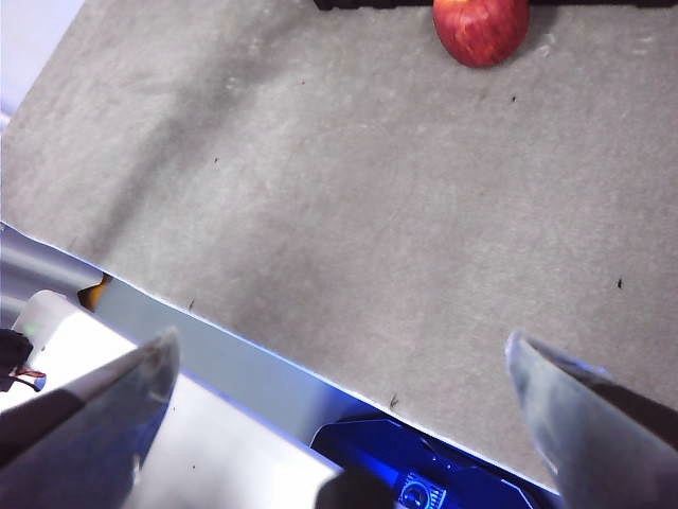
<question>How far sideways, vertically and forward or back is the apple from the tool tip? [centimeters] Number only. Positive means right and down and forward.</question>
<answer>(9.8, -9.5, 26.5)</answer>
